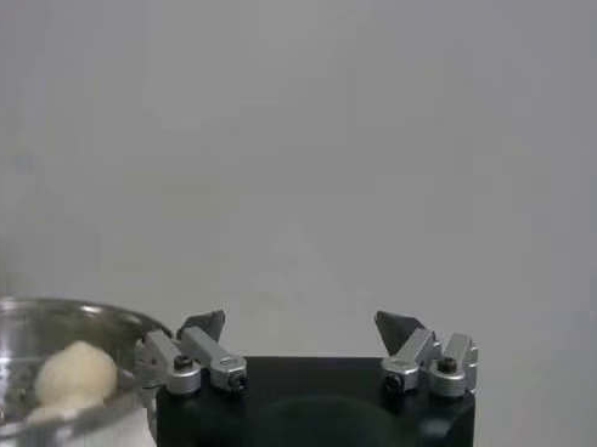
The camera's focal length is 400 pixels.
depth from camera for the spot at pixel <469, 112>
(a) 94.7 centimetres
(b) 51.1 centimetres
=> (b) 51.1 centimetres
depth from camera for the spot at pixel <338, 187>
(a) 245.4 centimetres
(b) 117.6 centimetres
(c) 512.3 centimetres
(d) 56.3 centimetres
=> (d) 56.3 centimetres
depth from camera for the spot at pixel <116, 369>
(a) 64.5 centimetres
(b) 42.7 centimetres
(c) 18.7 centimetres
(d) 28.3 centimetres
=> (b) 42.7 centimetres
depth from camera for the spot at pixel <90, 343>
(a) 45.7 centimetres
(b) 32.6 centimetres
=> (a) 45.7 centimetres
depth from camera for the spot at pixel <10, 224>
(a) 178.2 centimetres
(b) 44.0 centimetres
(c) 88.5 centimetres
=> (c) 88.5 centimetres
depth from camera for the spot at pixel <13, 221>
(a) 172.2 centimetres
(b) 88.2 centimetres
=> (b) 88.2 centimetres
